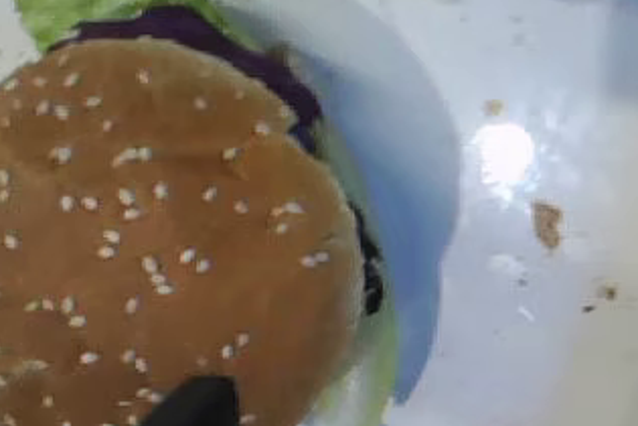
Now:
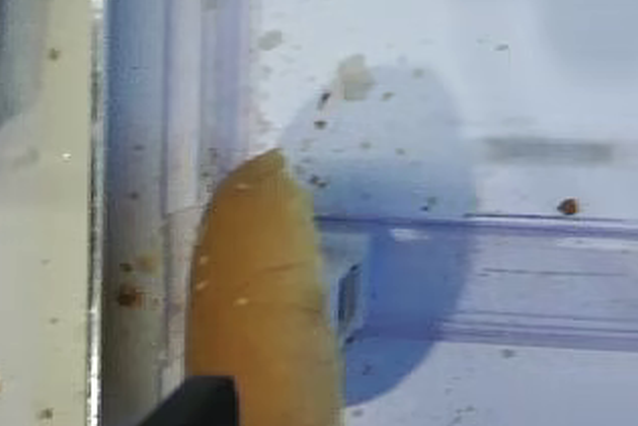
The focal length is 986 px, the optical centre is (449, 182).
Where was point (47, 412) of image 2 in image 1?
[610, 292]
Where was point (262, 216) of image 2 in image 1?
out of view
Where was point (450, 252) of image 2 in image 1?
out of view
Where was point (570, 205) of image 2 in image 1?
out of view
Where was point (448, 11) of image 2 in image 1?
out of view
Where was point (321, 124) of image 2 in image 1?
out of view
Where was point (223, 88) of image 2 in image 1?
out of view
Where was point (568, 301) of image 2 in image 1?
out of view
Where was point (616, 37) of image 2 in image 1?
out of view
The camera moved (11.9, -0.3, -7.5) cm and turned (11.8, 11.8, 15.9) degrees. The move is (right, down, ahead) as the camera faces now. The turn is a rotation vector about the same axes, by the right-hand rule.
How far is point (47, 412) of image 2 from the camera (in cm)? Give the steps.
Match in image 1: (610, 292)
Lens distortion: small
Without the rotation = (610, 292) rotated by (-11.8, -11.8, -15.9) degrees = (463, 478)
Shift in x = 463 - 47 = 416 px
Pixels from centre = 463 - 449 = 14 px
Depth = (focal length * move right - pixels from centre * move ahead) / shift = (986 * 11.9 - 14 * (-7.5)) / 416 = (11733.4 - (-105)) / 416 = 11838.4 / 416 = 28.5 cm
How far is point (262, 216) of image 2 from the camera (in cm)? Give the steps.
Match in image 1: out of view, so can't triangulate
Depth by eye: about 20.4 cm
